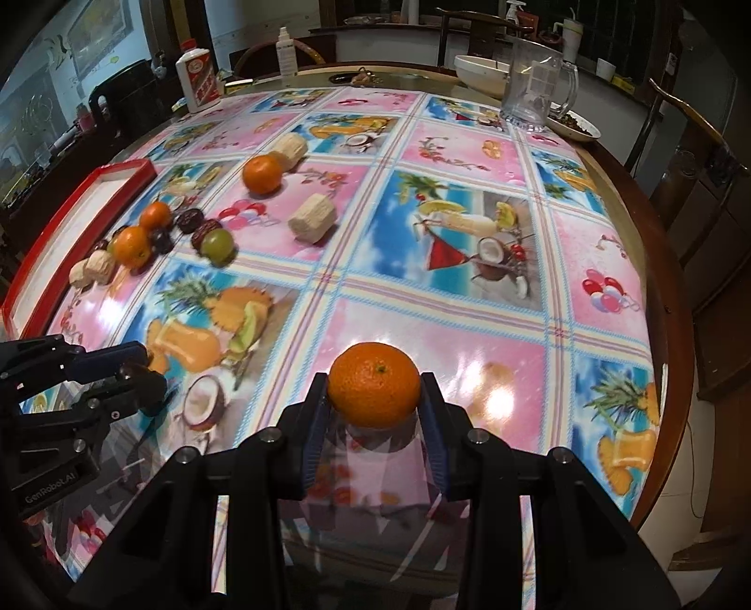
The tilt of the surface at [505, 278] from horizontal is 0 degrees.
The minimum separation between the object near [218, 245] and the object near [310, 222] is 4 centimetres.
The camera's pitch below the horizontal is 58 degrees.
